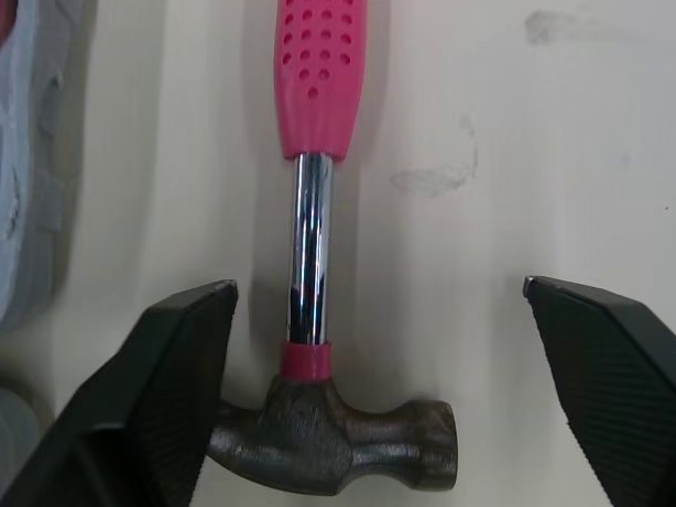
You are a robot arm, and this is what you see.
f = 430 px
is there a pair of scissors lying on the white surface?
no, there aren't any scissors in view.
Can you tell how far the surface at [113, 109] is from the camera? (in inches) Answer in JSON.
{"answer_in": 4.6}
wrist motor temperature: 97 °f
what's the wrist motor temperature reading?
97 °f
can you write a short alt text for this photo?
a claw hammer with a pink grip and shiny metal shaft lies on a scuffed white surface between two dark gripper fingers.
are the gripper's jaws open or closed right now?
the jaws are open, with a wide gap between them.
